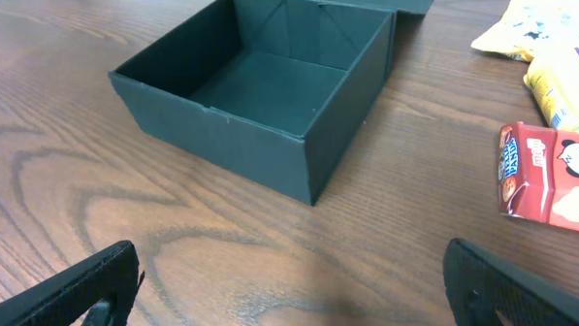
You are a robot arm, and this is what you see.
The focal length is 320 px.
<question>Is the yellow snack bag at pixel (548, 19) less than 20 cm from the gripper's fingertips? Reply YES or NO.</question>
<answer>NO</answer>
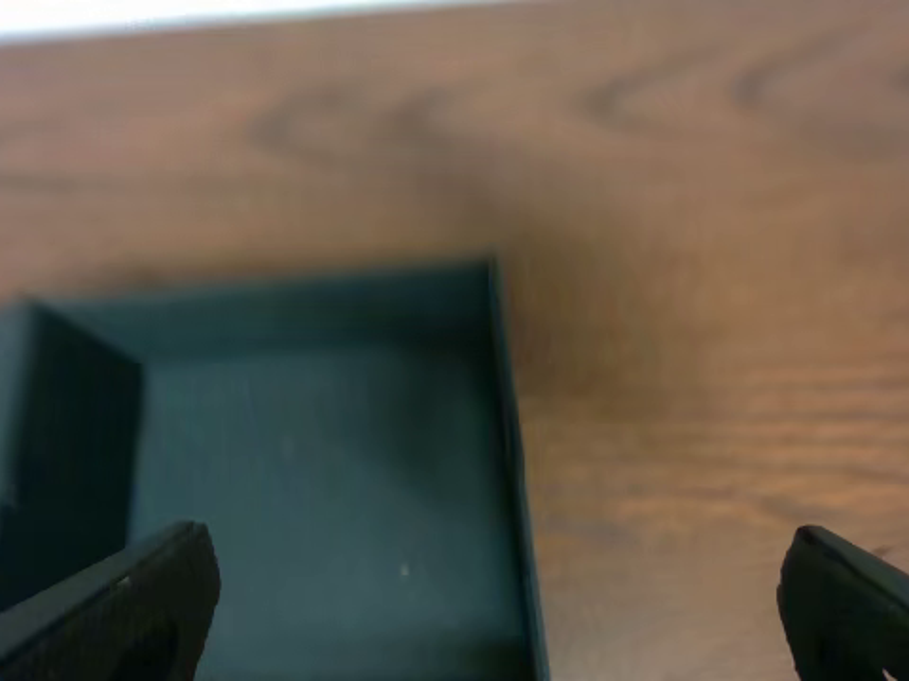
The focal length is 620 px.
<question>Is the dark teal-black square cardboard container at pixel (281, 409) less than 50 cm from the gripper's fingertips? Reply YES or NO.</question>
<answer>YES</answer>
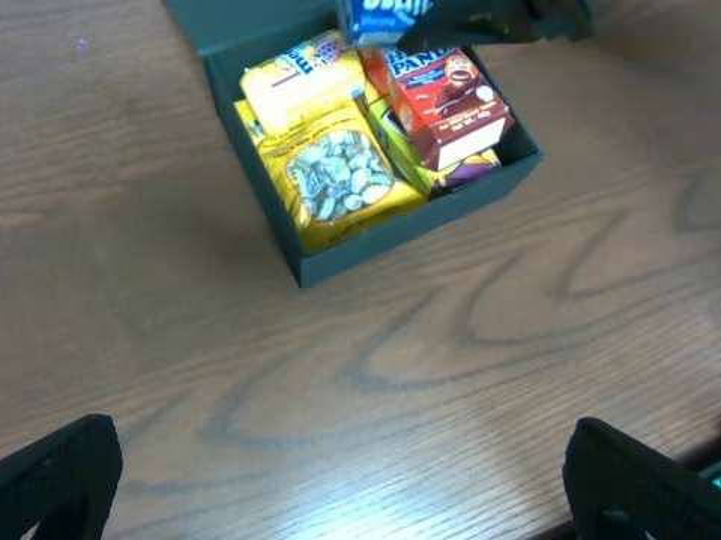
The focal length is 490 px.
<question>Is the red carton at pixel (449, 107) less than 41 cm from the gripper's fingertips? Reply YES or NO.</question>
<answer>YES</answer>
